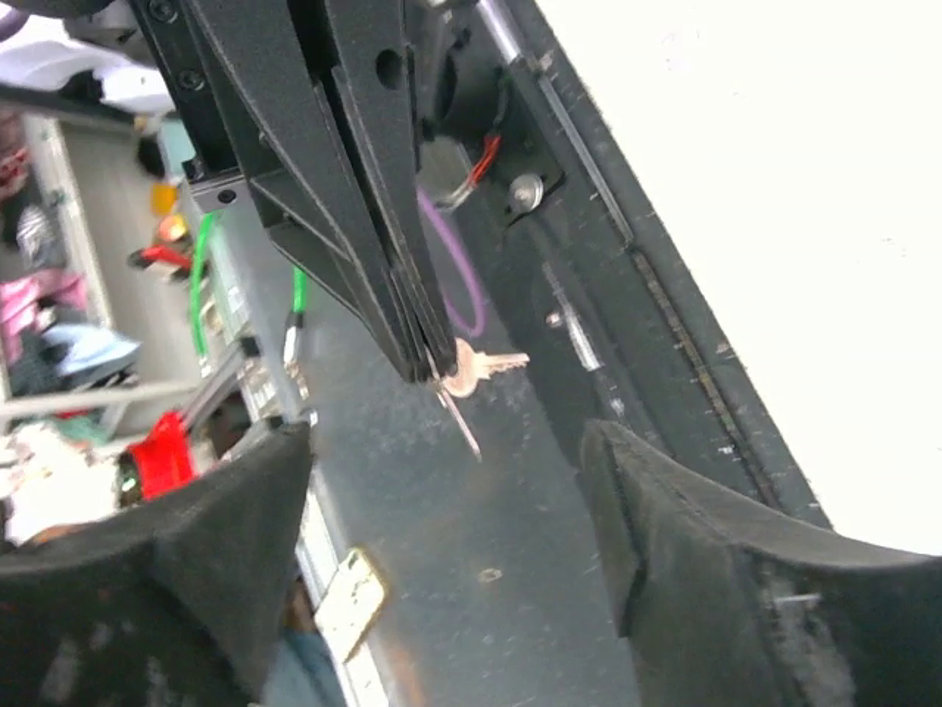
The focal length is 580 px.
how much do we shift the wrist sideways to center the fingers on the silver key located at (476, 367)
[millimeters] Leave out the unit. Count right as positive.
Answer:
6
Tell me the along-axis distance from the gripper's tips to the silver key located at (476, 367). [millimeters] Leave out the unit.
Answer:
31
